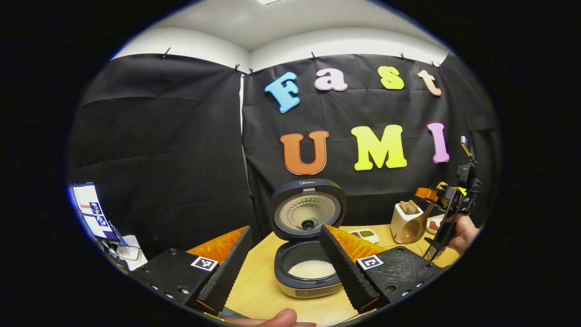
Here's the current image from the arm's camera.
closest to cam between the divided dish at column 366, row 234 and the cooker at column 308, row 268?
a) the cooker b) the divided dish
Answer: a
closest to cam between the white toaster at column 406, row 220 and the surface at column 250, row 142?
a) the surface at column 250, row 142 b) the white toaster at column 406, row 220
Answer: b
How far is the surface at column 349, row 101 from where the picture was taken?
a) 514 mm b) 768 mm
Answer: b
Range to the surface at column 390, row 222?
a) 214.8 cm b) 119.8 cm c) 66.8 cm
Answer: c
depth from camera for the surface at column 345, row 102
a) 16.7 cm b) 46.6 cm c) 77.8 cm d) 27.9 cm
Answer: c
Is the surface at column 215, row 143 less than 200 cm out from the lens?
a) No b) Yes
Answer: b
